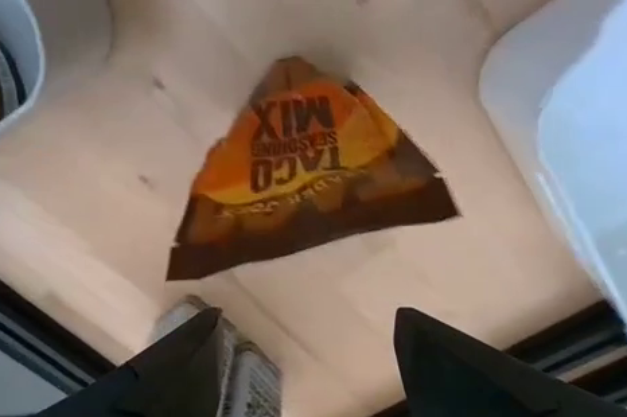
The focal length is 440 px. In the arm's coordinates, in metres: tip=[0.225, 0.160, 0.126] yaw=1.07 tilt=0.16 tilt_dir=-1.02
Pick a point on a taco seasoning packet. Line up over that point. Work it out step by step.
Taco seasoning packet: at (316, 175)
Going straight down, the gripper lands at: (318, 163)
Offset right in the image: about -0.002 m
Offset up in the image: about 0.024 m (measured in the arm's xy plane; from this camera angle, the point appears below the landing spot)
Image right, in the arm's axes = (cos(yaw), sin(yaw)) = (cos(1.07), sin(1.07)) = (0.480, 0.877)
Image up, in the arm's axes = (-sin(yaw), cos(yaw)) = (-0.877, 0.480)
Move = offset right * image right + offset up * image up = -0.002 * (0.480, 0.877) + 0.024 * (-0.877, 0.480) = (-0.022, 0.010) m
New position = tip + move = (0.225, 0.160) + (-0.022, 0.010) = (0.203, 0.170) m
Length of the move = sqrt((-0.022)^2 + 0.010^2) = 0.024 m
Lined up before the move (within 0.02 m)? 0.024 >= 0.02, so no
